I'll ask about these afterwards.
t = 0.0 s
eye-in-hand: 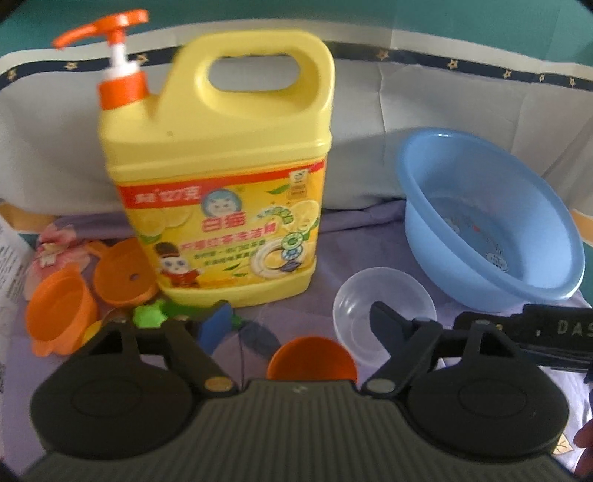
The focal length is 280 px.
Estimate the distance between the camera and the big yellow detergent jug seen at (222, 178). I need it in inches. 6.1
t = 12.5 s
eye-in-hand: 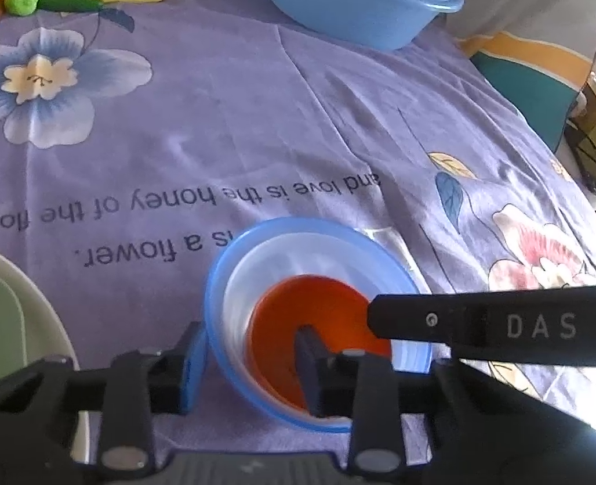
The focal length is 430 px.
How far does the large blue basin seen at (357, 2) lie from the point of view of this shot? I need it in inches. 15.4
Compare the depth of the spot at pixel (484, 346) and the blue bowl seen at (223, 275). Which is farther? blue bowl seen at (223, 275)
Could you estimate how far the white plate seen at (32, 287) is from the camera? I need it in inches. 6.5
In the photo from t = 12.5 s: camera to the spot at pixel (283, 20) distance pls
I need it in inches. 17.5
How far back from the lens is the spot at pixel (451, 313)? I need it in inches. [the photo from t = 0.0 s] 10.0
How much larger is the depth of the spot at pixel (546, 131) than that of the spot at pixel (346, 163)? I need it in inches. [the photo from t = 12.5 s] 10.9
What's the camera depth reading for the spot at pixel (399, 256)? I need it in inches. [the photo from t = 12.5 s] 10.8
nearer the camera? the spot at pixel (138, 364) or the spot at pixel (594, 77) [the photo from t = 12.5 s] spot at pixel (138, 364)
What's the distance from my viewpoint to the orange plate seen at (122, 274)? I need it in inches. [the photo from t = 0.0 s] 10.0
